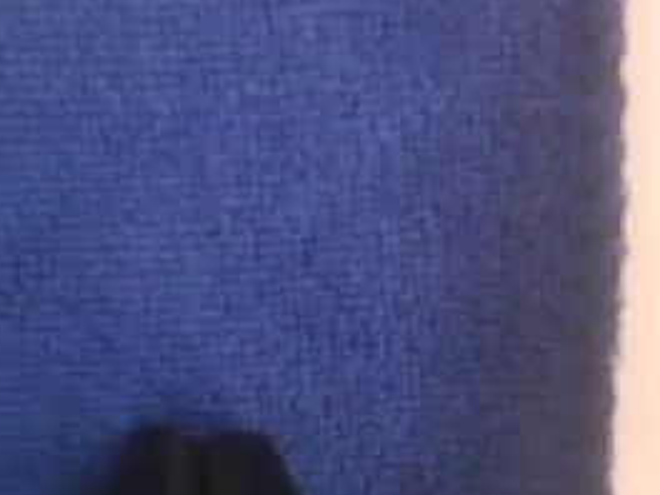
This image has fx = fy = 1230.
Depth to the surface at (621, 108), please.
around 120 millimeters
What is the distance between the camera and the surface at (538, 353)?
around 121 millimeters
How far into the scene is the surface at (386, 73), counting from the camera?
around 111 millimeters
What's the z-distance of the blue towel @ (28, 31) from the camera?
around 105 millimeters
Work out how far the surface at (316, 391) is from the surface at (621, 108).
around 39 millimeters
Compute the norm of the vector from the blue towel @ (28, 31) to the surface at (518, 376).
around 56 millimeters
